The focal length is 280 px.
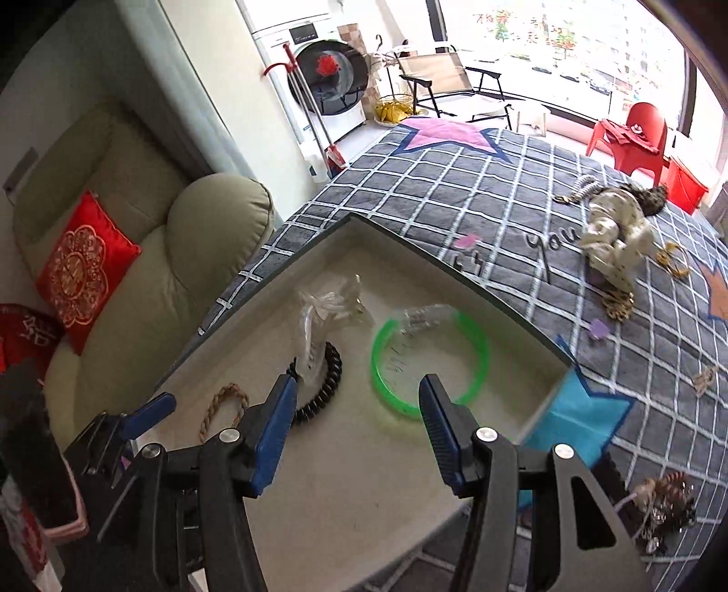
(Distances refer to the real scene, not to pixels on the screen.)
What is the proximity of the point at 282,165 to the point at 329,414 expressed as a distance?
1.093 meters

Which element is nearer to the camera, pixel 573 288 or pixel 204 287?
pixel 573 288

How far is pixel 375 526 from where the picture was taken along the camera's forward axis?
0.444 ft

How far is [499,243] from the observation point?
0.222 meters

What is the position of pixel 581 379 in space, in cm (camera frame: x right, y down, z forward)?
(15.9, 4.8, 14.6)

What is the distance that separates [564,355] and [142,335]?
63.0 centimetres

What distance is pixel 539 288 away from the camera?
0.624 feet

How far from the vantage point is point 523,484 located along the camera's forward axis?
0.204 feet

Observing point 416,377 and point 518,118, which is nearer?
point 416,377

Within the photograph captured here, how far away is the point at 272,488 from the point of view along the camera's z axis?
0.161 m

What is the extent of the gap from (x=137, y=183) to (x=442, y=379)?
1.045 metres

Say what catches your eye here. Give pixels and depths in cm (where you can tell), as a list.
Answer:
- red cushion [84, 269]
- tan braided band [215, 404]
- black spiral hair tie [326, 387]
- shallow beige tray [355, 478]: 15.4 cm
- cream dotted scrunchie [619, 237]
- rug [478, 196]: 26.1 cm

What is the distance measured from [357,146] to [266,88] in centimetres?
83.8

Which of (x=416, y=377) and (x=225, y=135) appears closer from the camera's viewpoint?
(x=416, y=377)

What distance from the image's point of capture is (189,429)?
0.647 ft

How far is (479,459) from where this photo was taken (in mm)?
70

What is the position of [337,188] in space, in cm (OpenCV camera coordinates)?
(-2.3, -15.1, 32.2)

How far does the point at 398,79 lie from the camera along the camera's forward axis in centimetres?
139.3
